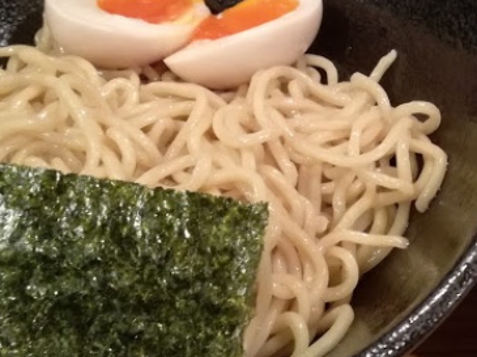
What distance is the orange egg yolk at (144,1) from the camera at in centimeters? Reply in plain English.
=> The orange egg yolk at (144,1) sits about 39.6cm away.
